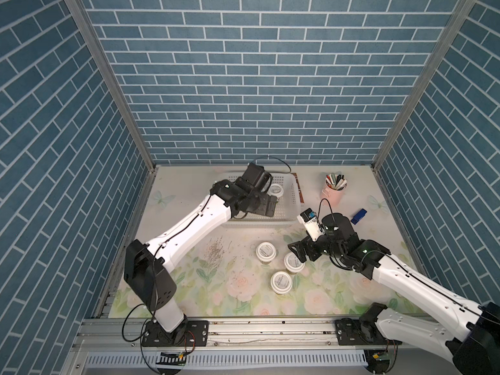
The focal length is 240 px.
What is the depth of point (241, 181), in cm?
60.7
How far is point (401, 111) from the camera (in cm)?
102.2
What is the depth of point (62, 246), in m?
0.69
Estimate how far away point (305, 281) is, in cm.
86.4
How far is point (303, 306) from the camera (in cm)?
80.7
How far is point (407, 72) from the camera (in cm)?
90.4
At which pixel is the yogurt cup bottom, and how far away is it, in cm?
(281, 282), 79.3 cm
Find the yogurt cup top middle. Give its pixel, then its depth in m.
(265, 252), 0.863 m
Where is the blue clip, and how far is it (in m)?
(358, 217), 1.010 m
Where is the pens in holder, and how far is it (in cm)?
(337, 182), 103.9 cm
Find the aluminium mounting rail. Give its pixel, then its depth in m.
(93, 334), 0.761 m
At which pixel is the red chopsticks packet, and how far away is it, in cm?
(301, 196), 109.1 cm
